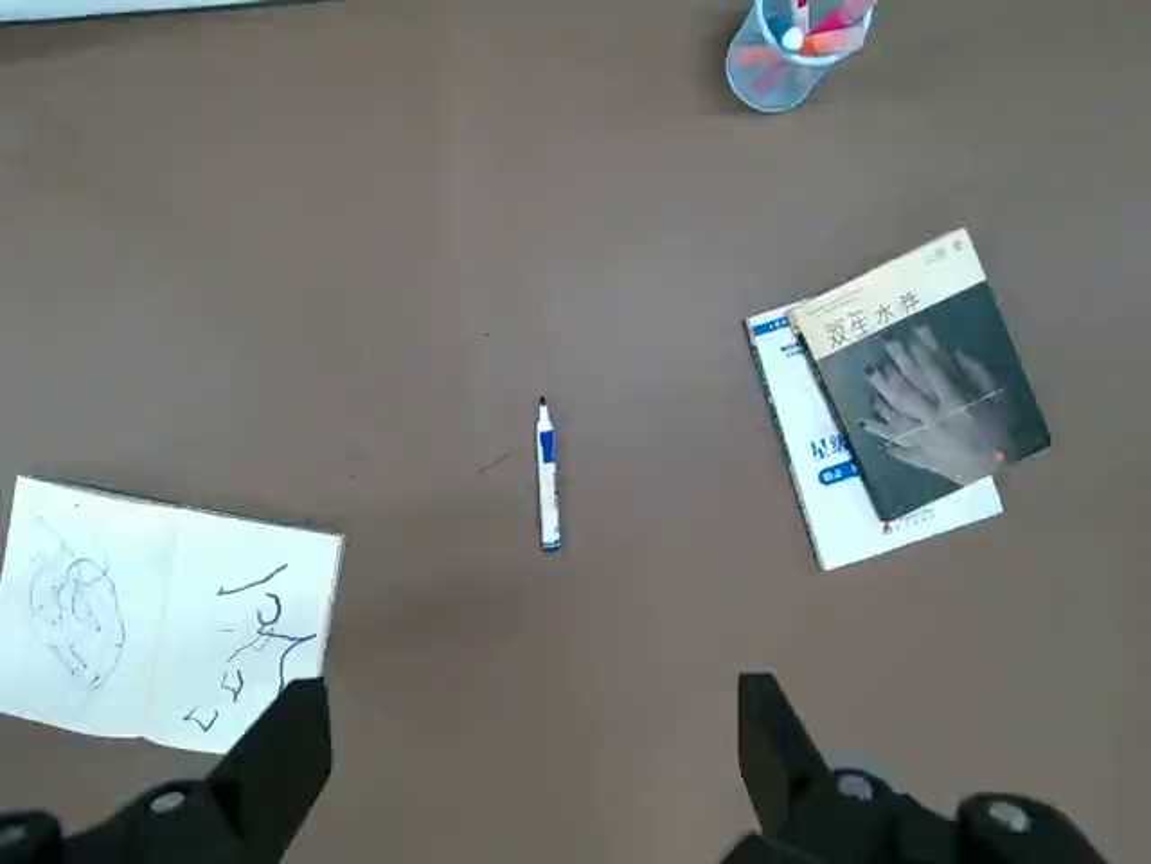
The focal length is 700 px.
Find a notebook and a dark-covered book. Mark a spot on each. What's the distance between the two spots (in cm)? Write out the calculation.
Notebook: pixel (157, 621), depth ≈ 61.4 cm
Dark-covered book: pixel (909, 342), depth ≈ 60.4 cm
Offset across the image ≈ 70.7 cm
Depth offset = 61.4 − 60.4 = 1.0 cm
Straight-line distance = √(offset across the image² + depth offset²) = √(70.7² + 1.0²) = 70.7 cm
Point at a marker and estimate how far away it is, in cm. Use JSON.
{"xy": [545, 432], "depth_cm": 61.6}
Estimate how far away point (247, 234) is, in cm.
61.3
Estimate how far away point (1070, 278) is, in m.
0.631
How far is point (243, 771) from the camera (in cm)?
10.6
